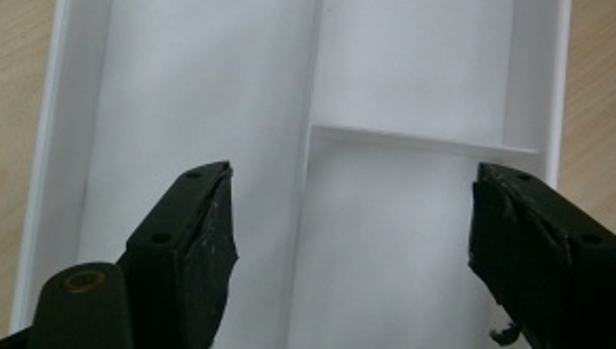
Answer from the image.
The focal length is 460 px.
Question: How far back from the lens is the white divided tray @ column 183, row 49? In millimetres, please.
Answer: I'd say 165mm.

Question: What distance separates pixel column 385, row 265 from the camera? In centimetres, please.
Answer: I'd say 16.7cm.

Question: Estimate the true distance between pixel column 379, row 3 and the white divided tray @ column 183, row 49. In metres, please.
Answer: About 0.074m apart.

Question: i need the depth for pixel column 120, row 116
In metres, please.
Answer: That's 0.163m.

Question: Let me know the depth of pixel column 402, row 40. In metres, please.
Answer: Maybe 0.170m.

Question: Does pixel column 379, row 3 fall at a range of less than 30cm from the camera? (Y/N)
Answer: Y

